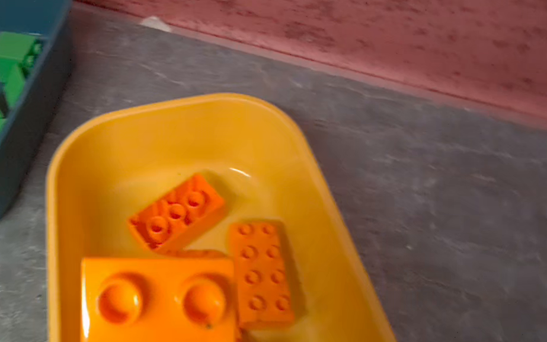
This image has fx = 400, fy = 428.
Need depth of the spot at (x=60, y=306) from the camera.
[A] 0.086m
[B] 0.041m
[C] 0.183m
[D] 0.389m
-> C
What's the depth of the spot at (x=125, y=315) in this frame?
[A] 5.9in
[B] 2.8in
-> B
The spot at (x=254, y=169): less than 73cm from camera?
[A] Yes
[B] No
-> A
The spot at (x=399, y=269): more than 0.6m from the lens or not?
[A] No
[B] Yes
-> A
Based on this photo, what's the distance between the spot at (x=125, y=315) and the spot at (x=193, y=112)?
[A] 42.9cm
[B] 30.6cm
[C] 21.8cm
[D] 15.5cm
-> C
